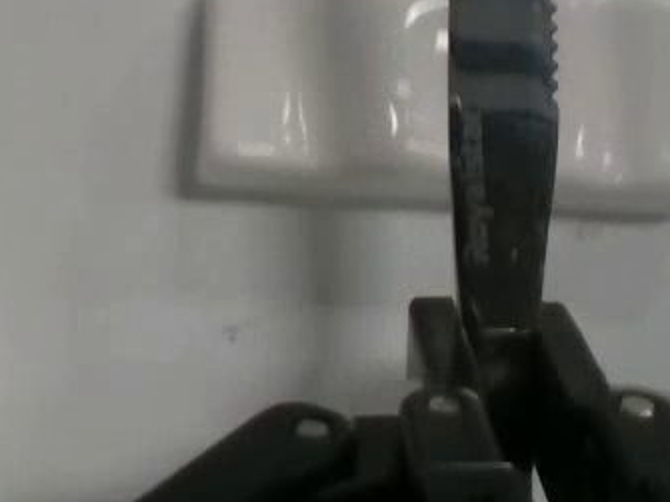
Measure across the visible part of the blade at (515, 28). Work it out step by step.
True size ≈ 1.4 cm
Endpoints: (451, 28), (553, 28)
Apparent size = 553 - 451 = 102 px
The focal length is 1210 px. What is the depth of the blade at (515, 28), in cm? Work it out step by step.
Distance from the camera = focal length · true size / apparent size = 1210 · 1.4 / 102 = 16.6 cm
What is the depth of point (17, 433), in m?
0.226
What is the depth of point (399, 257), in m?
0.238
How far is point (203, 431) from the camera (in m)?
0.229
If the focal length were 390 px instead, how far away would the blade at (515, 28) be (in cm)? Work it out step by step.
Distance from the camera = focal length · true size / apparent size = 390 · 1.4 / 102 = 5.4 cm
